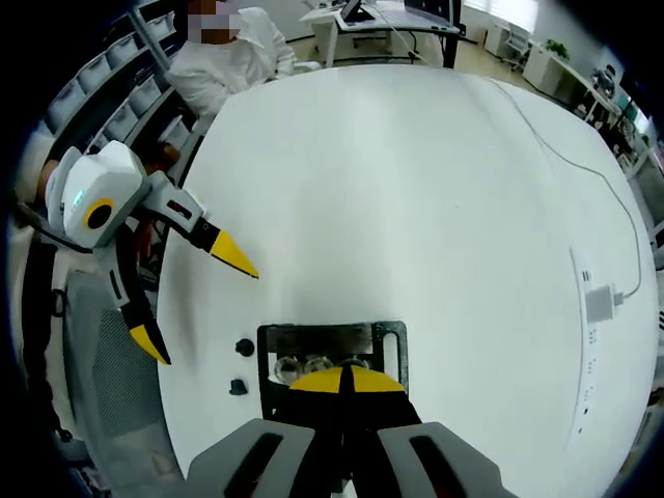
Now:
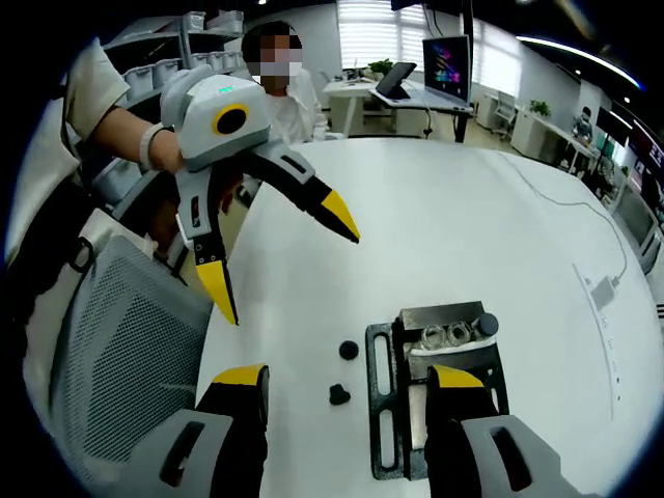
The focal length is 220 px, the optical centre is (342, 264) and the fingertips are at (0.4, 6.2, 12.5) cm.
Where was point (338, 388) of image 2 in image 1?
[236, 383]
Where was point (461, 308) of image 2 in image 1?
[346, 333]
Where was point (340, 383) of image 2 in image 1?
[239, 377]
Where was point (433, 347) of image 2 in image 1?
[288, 378]
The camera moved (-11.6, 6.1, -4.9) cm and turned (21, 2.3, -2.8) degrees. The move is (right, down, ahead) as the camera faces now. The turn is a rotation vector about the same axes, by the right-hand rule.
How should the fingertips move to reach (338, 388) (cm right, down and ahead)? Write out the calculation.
In image 1: (236, 383)
Lens distortion: too large to triangulate
Depth by eye ≈ 16.8 cm
Right of the camera ≈ -0.4 cm
Down from the camera ≈ 10.7 cm
From the fingertips = (right, down, depth) - fingertips = (-0.4, 10.7, 16.8) - (0.4, 6.2, 12.5) = (-0.8, 4.5, 4.3) cm
Between the fingers? no
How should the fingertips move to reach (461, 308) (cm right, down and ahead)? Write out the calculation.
In image 1: (346, 333)
Lens distortion: too large to triangulate
Depth by eye ≈ 17.0 cm
Right of the camera ≈ 10.4 cm
Down from the camera ≈ 3.9 cm
From the fingertips = (right, down, depth) - fingertips = (10.4, 3.9, 17.0) - (0.4, 6.2, 12.5) = (10.0, -2.3, 4.5) cm
Between the fingers? no
